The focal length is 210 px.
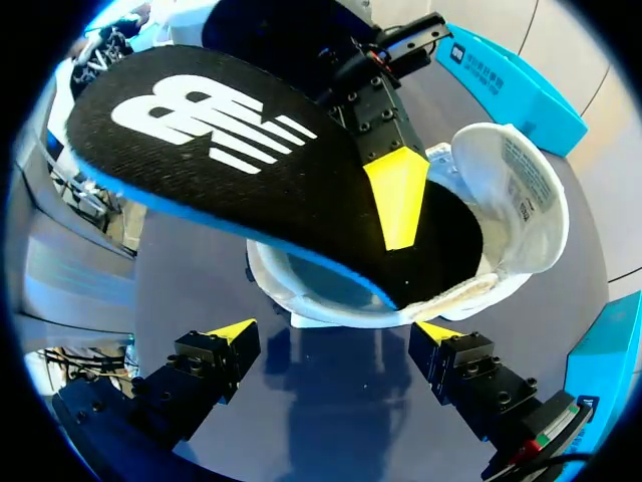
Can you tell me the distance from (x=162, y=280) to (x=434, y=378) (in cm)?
29.2

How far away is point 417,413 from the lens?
150 millimetres

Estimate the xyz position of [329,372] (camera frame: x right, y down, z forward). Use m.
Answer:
(-0.005, 0.114, 0.170)

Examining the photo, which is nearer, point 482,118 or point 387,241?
point 387,241

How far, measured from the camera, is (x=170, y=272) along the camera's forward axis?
20.2 centimetres

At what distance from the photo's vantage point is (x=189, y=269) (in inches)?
8.00

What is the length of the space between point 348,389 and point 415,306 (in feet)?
0.41

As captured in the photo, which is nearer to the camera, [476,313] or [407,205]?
[407,205]

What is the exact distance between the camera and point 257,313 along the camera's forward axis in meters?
0.19

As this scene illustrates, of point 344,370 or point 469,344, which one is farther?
point 344,370

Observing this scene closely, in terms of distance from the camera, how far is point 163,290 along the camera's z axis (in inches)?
7.69

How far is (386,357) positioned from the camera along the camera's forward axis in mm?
172

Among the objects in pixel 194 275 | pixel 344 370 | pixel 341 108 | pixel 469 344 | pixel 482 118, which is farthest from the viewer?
pixel 482 118

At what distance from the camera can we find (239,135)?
0.04 metres

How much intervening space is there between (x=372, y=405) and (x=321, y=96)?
0.795ft

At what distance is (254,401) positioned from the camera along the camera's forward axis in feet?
0.52

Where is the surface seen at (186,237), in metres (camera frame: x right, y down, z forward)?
(-0.186, -0.012, 0.216)

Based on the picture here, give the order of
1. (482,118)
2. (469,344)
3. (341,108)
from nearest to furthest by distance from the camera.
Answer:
(469,344) → (341,108) → (482,118)

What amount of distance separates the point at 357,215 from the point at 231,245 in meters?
0.18

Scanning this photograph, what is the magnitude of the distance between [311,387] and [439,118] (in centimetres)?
40.7

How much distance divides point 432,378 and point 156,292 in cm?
29.7

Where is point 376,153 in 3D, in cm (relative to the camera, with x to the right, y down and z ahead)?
(1.6, -3.6, 7.4)

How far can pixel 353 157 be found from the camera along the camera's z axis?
2.94 inches
